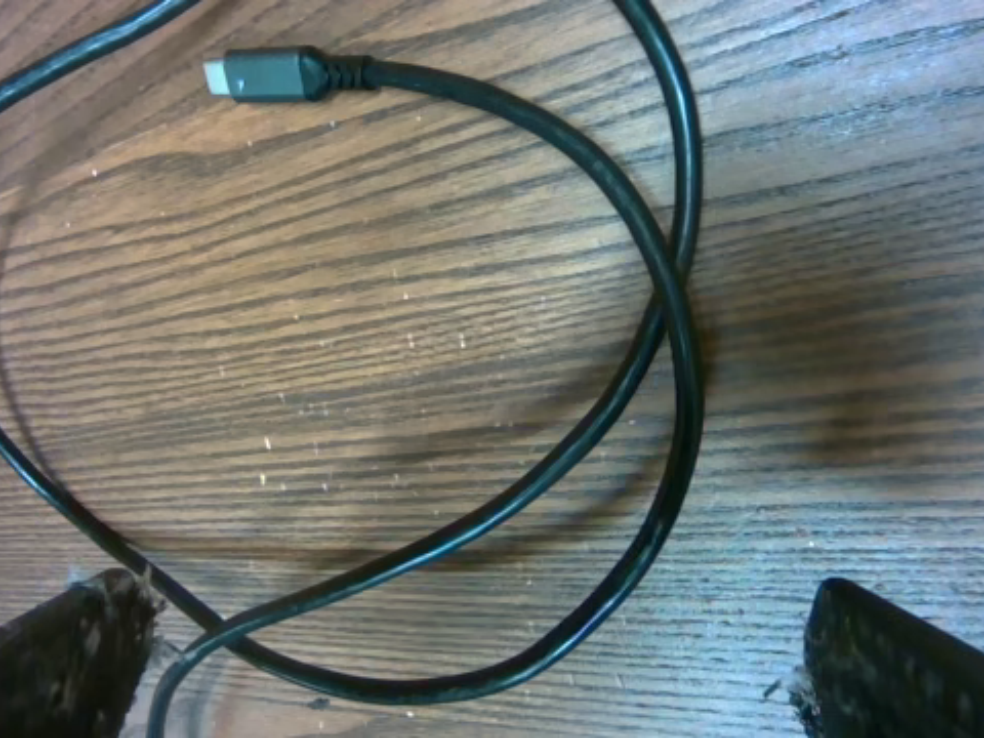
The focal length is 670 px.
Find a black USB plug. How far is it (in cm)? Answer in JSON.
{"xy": [259, 74], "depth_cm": 14.4}
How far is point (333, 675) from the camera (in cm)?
17.8
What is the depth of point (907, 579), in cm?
12.0
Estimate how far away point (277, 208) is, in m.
0.159
